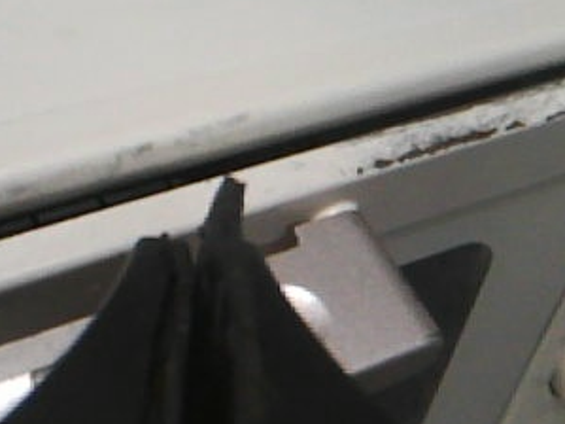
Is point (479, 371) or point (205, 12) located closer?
point (205, 12)

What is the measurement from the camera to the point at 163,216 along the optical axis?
0.449 ft

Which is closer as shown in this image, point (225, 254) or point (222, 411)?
point (222, 411)

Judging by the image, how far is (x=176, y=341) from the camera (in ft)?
0.335

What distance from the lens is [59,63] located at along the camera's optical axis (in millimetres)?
151

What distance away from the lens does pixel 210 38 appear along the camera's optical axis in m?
0.162

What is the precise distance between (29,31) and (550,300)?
0.149 meters

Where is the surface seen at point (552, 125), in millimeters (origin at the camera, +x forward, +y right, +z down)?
(176, 50, -16)

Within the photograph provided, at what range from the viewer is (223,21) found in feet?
0.547

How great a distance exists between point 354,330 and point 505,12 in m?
0.077

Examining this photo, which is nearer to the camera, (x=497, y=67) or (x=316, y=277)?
(x=316, y=277)

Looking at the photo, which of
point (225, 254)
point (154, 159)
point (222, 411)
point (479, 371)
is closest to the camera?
point (222, 411)

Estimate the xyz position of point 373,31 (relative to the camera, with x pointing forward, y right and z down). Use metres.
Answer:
(0.169, 0.017, -0.033)

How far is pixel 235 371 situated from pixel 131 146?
56 millimetres

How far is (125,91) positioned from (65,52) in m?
0.016

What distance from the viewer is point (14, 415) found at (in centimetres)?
7.8

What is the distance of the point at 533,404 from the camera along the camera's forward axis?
0.282 metres

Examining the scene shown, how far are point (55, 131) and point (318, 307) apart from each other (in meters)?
0.047

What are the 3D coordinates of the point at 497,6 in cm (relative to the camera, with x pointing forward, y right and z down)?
(18.2, 4.2, -4.0)

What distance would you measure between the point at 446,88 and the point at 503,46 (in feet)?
0.047

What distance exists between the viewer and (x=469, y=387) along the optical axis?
0.258 meters

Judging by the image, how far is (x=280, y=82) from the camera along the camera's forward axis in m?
0.153

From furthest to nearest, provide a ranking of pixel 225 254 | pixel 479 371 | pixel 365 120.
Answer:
pixel 479 371
pixel 365 120
pixel 225 254
